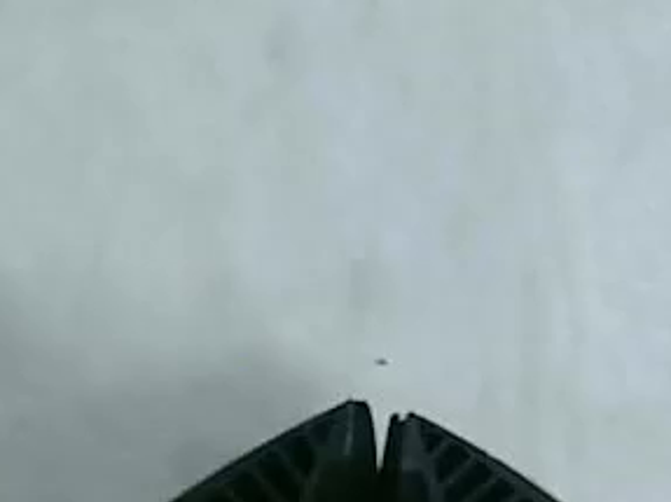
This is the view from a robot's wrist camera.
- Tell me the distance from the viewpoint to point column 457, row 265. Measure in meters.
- roughly 0.144 m
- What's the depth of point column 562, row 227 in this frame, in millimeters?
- roughly 146 mm
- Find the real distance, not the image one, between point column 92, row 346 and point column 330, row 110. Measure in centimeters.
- roughly 4.4 cm
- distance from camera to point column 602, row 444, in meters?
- roughly 0.144 m
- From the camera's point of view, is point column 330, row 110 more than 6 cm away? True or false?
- true
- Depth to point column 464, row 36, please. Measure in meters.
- roughly 0.147 m
